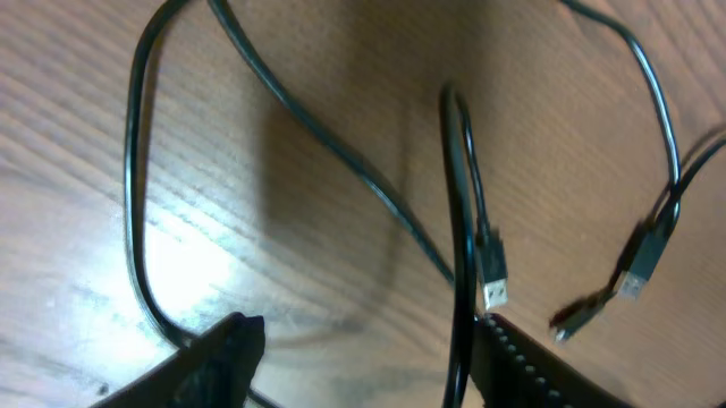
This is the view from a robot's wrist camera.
Along the viewing direction, how far away is the spot at pixel column 73, row 272? Answer in inches.
Answer: Approx. 5.8 in.
Let me know the depth of the spot at pixel column 560, row 312. Answer in inches.
Answer: Approx. 8.3 in.
Camera-wise, the spot at pixel column 100, row 241 or the spot at pixel column 337, row 303, which is closer?
Answer: The spot at pixel column 100, row 241.
How far away does the spot at pixel column 601, row 201 sit from the point where this was shot? Answer in inches.
Answer: Approx. 8.0 in.
From this vantage point, how far off is the spot at pixel column 237, row 141? Answer in inches.
Answer: Approx. 6.0 in.
Depth to the spot at pixel column 262, row 226, please. Answer in inches.
Answer: Approx. 6.3 in.
Give an estimate of the distance between the spot at pixel column 73, row 272 and the spot at pixel column 601, row 201. Answer in inches.
Answer: Approx. 10.1 in.
